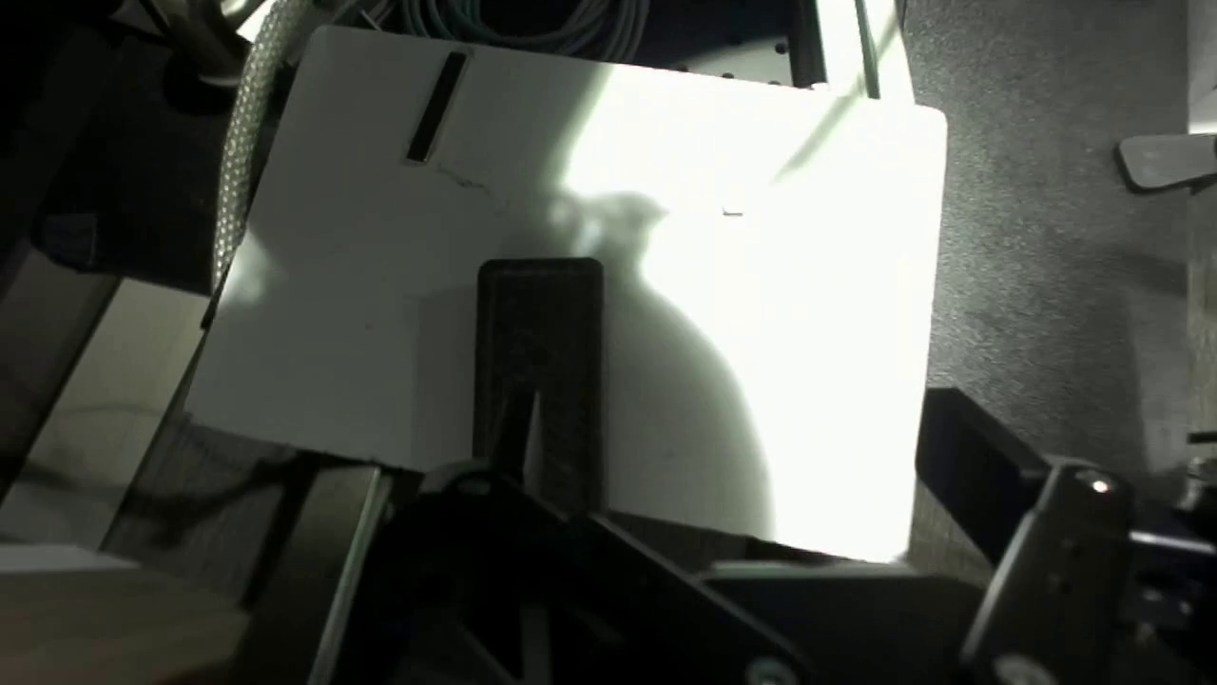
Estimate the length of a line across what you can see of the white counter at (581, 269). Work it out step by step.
Real size ≈ 30.0 cm
Edges: (252, 205), (929, 338)
Size in pixels = √((929 − 252)² + (338 − 205)²) = 690 px
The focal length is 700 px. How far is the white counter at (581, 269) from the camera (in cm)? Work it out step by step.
Distance from the camera = focal length × real size ÷ size in pixels = 700 × 30.0 ÷ 690 = 30.4 cm
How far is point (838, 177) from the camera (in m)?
0.30
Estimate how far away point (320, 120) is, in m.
0.33
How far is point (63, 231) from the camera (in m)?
0.38
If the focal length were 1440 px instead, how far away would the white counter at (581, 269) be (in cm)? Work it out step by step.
Distance from the camera = focal length × real size ÷ size in pixels = 1440 × 30.0 ÷ 690 = 62.6 cm
